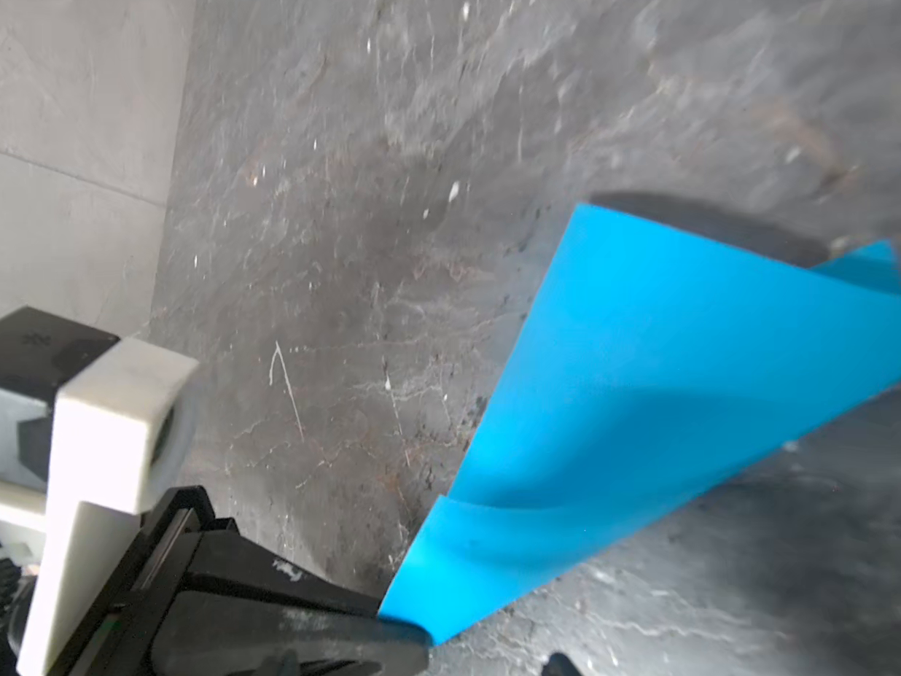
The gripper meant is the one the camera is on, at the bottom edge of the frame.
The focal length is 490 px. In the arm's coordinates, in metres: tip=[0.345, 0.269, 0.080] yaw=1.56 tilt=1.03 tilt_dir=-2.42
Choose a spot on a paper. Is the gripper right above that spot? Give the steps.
Paper: at (692, 351)
Spot straight below the gripper: (585, 622)
Gap right in the picture ~ 0.039 m
Gap up in the picture ~ 0.062 m
Picture right, in the arm's axes = (cos(yaw), sin(yaw)) = (cos(1.56), sin(1.56)) = (0.011, 1.000)
Picture up, in the arm's axes = (-sin(yaw), cos(yaw)) = (-1.000, 0.011)
Move = gap right * picture right + gap up * picture up = 0.039 * (0.011, 1.000) + 0.062 * (-1.000, 0.011) = (-0.062, 0.040) m
New position = tip + move = (0.345, 0.269) + (-0.062, 0.040) = (0.283, 0.309) m
Distance to move = sqrt((-0.062)**2 + 0.040**2) = 0.074 m
Lined up (within 0.02 m)? 0.074 >= 0.02, so no
